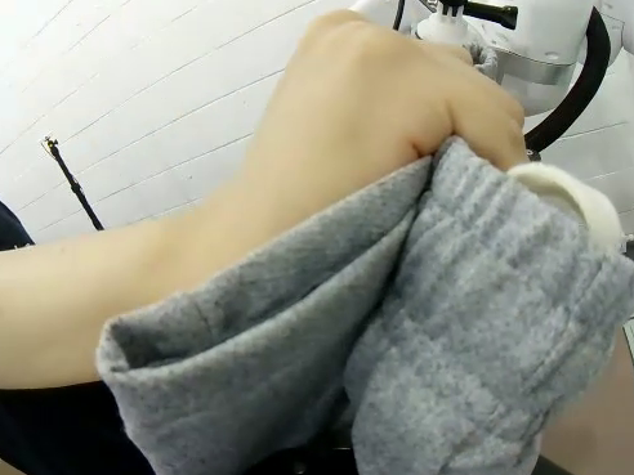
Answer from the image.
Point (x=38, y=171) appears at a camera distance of 2.4 m.
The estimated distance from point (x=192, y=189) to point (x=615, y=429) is 2.0 m.
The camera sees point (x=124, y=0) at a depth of 1.7 m.
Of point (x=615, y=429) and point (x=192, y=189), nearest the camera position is point (x=615, y=429).
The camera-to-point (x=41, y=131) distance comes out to 2.2 m.
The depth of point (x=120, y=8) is 1.7 m.
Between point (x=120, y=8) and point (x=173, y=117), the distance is 0.6 m.
